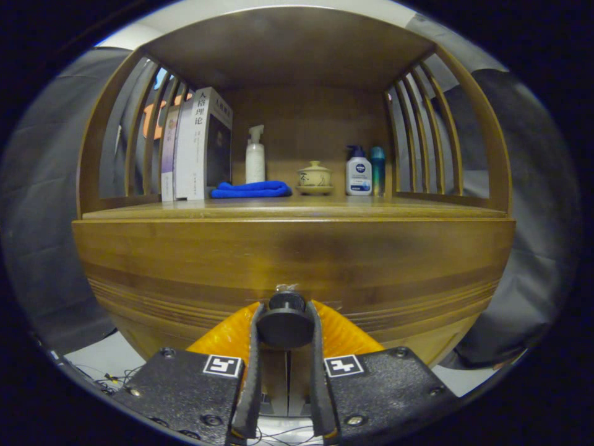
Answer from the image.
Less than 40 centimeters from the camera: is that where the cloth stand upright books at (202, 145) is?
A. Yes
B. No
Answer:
A
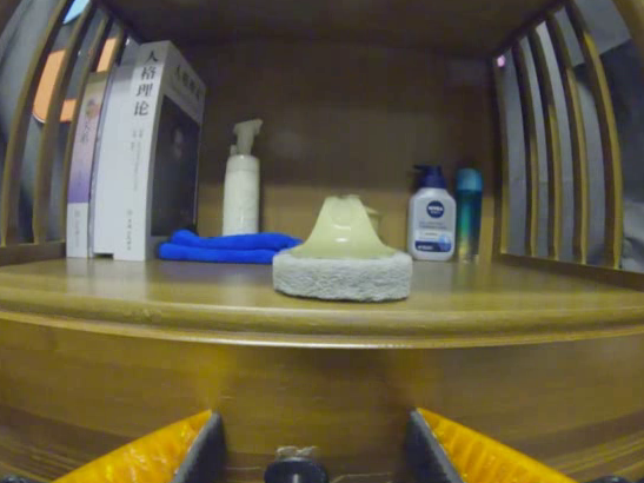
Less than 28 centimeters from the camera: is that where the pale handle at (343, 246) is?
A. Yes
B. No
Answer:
A
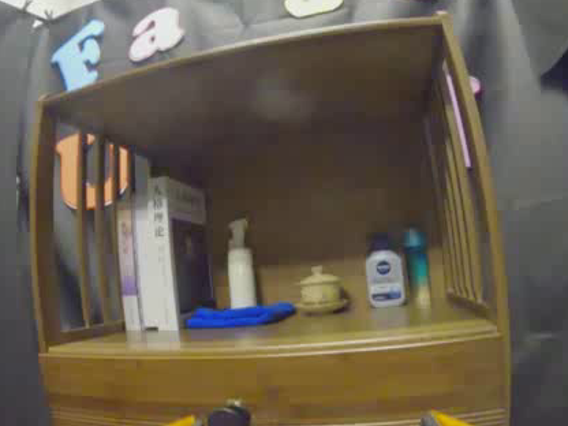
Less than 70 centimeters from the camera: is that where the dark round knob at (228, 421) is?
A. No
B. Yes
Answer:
B
